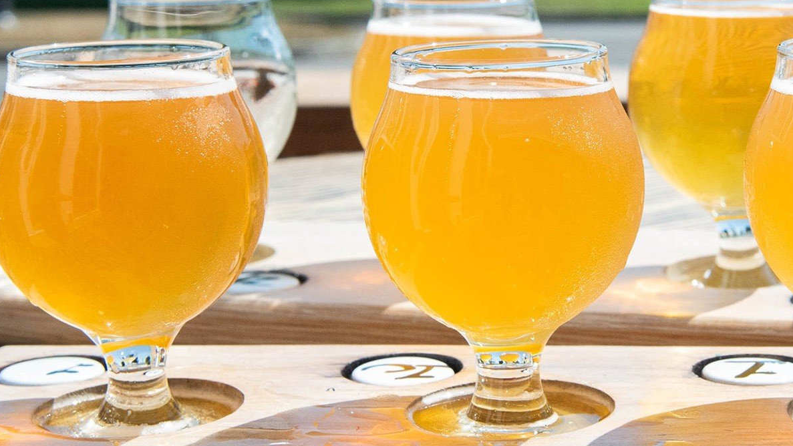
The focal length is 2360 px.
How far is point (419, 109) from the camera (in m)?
0.57
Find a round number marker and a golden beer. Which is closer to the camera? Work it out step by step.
Round number marker: at (753, 370), depth ≈ 63.8 cm
Golden beer: at (122, 207), depth ≈ 57.5 cm
Compare the depths: 57.5 < 63.8
Closer: golden beer
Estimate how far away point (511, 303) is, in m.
0.58
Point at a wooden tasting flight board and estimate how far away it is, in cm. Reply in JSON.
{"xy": [624, 315], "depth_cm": 70.8}
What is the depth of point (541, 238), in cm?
57.0
